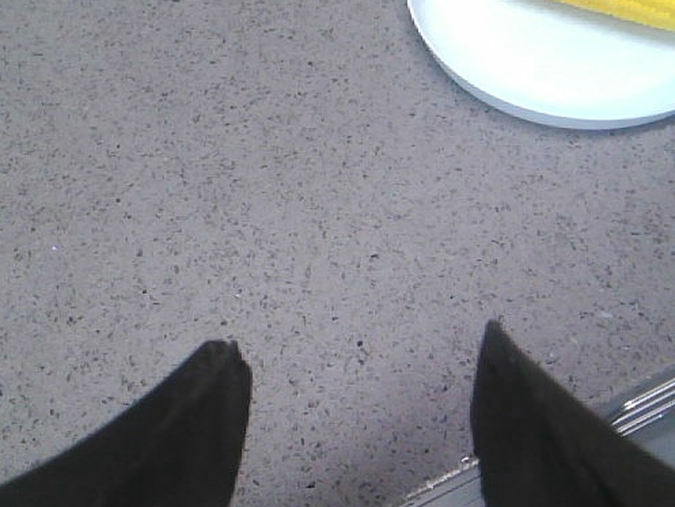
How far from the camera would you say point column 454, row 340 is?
~278 mm
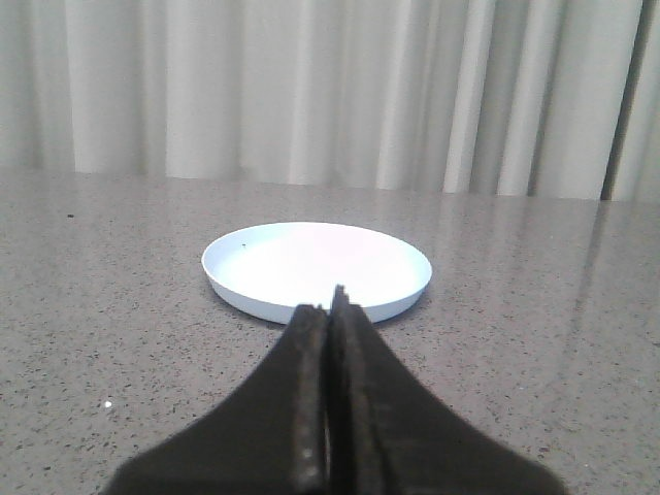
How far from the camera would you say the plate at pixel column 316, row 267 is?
~446 mm
